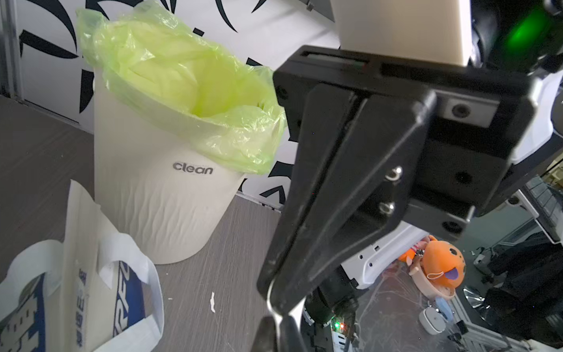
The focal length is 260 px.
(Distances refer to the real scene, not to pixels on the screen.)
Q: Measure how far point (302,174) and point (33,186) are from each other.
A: Just about 22 inches.
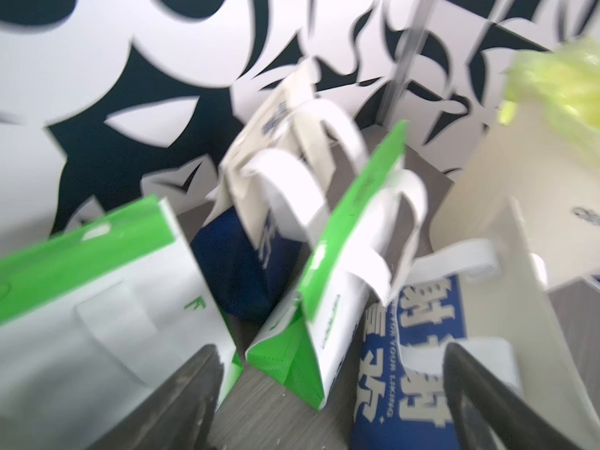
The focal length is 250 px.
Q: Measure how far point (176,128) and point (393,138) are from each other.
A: Just about 13 inches.
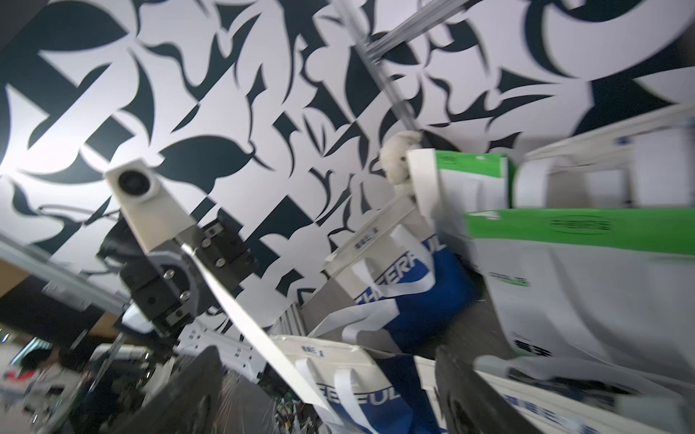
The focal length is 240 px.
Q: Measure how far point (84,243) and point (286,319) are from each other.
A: Just about 24 inches.
